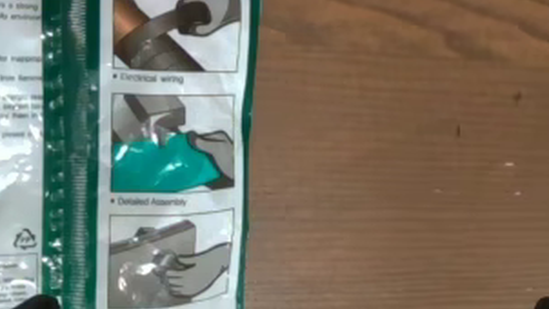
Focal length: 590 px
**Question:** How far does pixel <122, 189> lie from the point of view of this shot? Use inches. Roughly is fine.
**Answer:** 9

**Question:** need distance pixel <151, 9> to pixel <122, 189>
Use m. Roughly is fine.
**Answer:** 0.07

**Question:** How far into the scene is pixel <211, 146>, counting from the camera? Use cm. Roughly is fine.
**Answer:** 24

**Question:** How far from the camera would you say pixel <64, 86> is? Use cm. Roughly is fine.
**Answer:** 22

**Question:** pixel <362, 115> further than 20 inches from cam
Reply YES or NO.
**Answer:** NO

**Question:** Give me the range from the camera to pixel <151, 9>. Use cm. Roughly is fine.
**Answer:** 22

